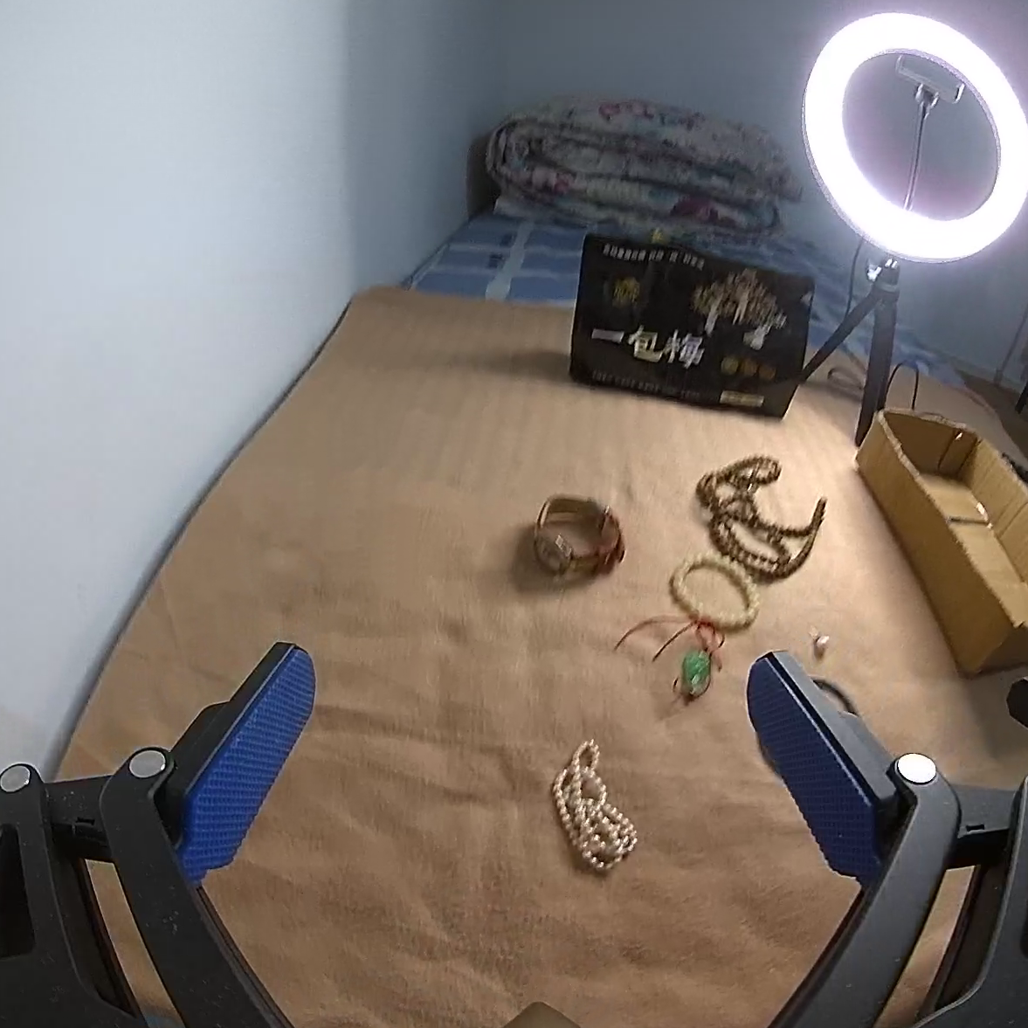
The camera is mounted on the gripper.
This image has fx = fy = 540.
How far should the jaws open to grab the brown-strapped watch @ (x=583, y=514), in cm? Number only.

5.9

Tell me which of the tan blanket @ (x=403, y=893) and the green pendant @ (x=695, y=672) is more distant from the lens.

green pendant

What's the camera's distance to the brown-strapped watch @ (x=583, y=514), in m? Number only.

0.372

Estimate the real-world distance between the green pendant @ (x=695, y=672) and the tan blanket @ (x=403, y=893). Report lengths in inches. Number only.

7.9

